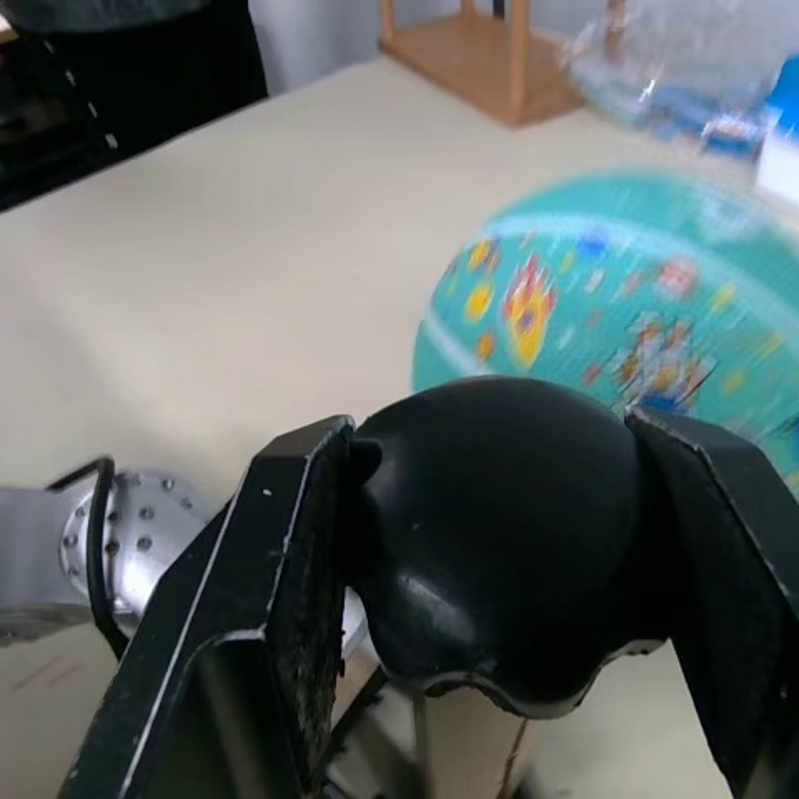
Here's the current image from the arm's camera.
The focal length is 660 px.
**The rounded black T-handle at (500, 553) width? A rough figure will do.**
Probably around 0.04m.

